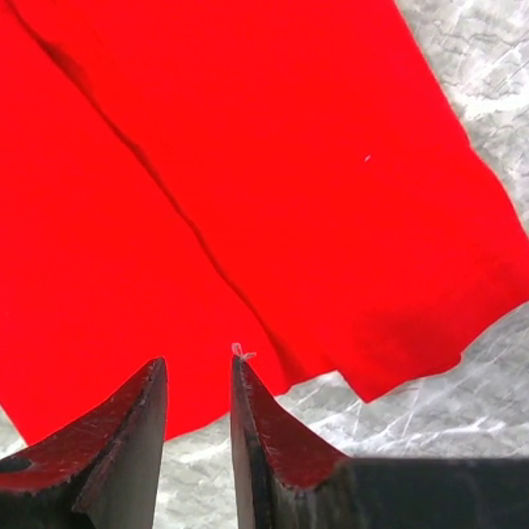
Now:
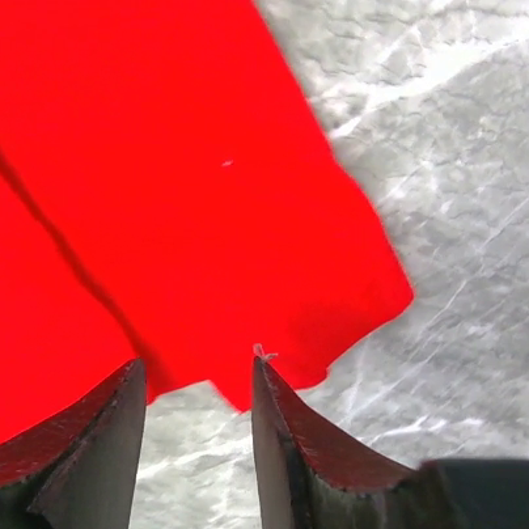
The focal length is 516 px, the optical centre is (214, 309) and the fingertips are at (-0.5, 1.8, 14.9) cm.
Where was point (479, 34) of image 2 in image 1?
out of view
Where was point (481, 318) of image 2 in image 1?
out of view
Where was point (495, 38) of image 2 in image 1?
out of view
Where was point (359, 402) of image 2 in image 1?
[423, 398]
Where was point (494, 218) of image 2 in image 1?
out of view
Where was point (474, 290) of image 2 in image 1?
out of view
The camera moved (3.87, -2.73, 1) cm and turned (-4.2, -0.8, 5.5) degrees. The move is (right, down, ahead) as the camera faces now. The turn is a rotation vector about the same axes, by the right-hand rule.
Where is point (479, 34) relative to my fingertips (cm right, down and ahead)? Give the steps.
Match in image 1: out of view, so can't triangulate
Depth ≈ 17.2 cm
Right of the camera ≈ 9.0 cm
Down from the camera ≈ -9.3 cm
From the fingertips = (right, down, depth) − fingertips = (9.0, -9.3, 17.2) − (-0.5, 1.8, 14.9) = (9.5, -11.1, 2.3) cm
Would the fingertips close on that exact spot? no
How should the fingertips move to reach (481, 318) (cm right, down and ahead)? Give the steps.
Match in image 1: out of view, so can't triangulate
Depth ≈ 20.8 cm
Right of the camera = (x − centre x) × depth ÷ focal length = (481 − 214) × 20.8 ÷ 516 = 10.8 cm
Down from the camera = (y − centre y) × depth ÷ focal length = (318 − 309) × 20.8 ÷ 516 = 0.4 cm
From the fingertips = (right, down, depth) − fingertips = (10.8, 0.4, 20.8) − (-0.5, 1.8, 14.9) = (11.3, -1.4, 5.9) cm
Would the fingertips close on that exact spot? no
